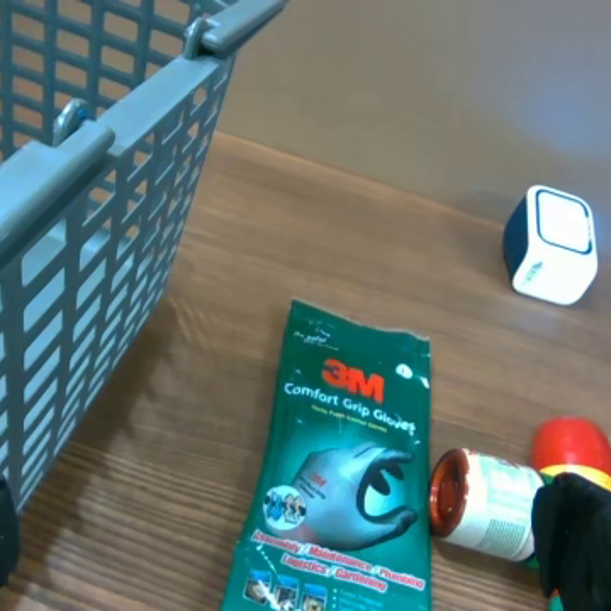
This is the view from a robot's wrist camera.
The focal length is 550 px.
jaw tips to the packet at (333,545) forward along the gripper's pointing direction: 18 centimetres.
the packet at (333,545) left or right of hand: Right.
